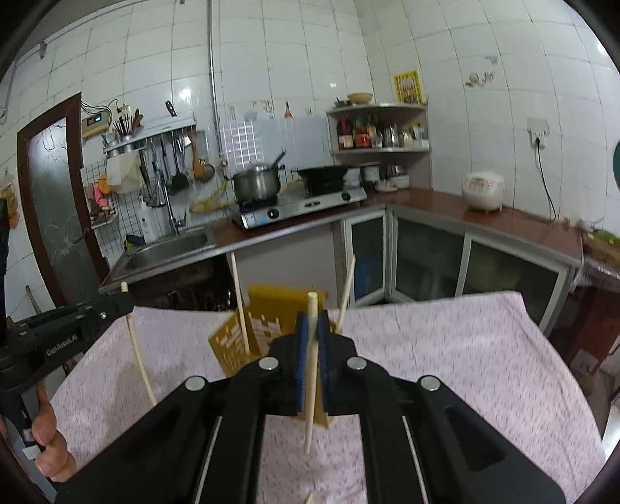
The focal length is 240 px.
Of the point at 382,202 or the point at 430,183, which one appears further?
the point at 430,183

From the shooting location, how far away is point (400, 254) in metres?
1.382

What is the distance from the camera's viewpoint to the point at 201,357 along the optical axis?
390 mm

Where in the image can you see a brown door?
[58,209]

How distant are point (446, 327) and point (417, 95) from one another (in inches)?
67.99

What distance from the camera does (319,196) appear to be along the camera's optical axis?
3.911 feet

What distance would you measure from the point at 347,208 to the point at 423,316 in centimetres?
90.1

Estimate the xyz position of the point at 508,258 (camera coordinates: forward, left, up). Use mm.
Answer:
(750, -831, -18)

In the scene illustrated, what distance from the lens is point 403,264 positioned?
54.78 inches

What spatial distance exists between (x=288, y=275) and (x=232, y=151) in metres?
0.853

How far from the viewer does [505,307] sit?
38.7cm

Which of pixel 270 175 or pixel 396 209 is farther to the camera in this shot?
pixel 396 209

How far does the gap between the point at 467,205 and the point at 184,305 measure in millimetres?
1744

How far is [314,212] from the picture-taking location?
3.933 feet

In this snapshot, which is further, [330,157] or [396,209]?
[330,157]

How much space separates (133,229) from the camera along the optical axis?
1178 millimetres

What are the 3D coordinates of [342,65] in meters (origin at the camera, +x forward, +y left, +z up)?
(1.485, -0.258, 1.542)

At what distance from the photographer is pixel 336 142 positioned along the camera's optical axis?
5.501 ft
